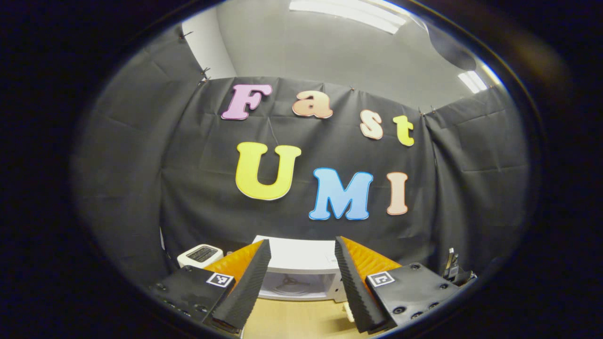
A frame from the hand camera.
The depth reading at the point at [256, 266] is 10 centimeters.
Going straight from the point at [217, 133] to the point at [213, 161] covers 20 centimeters.
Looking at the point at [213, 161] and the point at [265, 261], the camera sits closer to the point at [265, 261].
